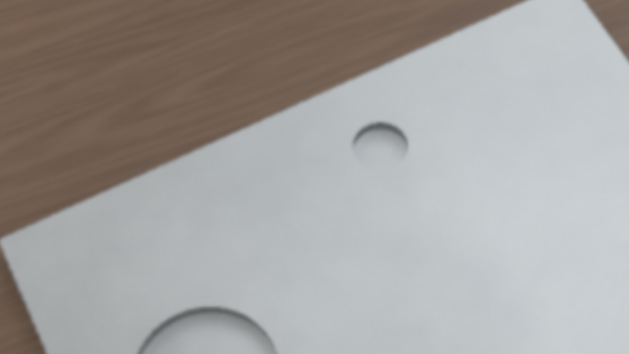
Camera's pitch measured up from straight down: 28 deg
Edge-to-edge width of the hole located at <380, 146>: 1.7 cm
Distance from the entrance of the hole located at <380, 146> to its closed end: 0.4 cm
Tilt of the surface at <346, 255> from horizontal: 0 deg
